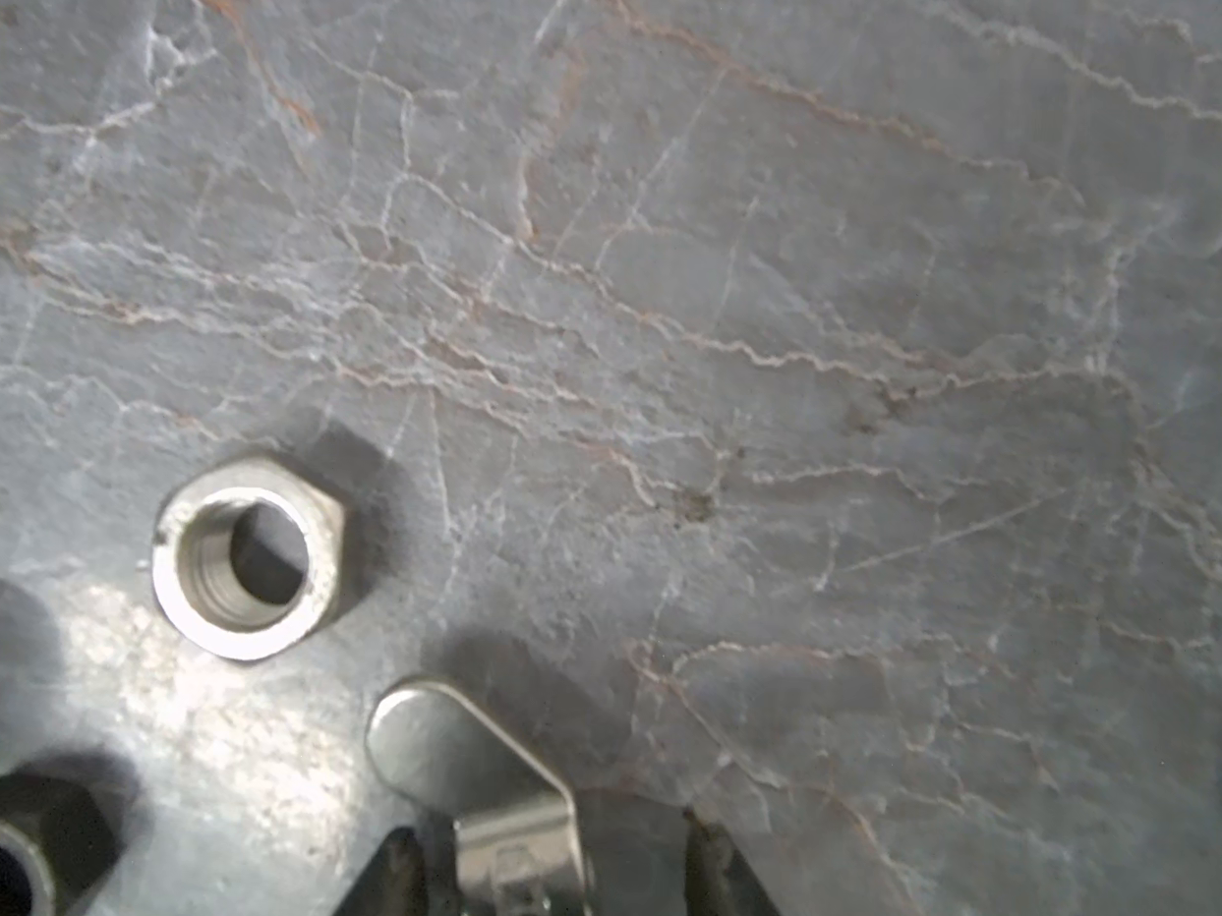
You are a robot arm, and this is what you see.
Q: Would it be false to say the black nut @ [7, 865] is to the left of the silver nut @ [216, 611] from the camera's view?
A: no
Q: To crop the silver nut @ [216, 611] out of this picture while leaving the black nut @ [7, 865] in, which edge, right or left, should the crop come from?
A: right
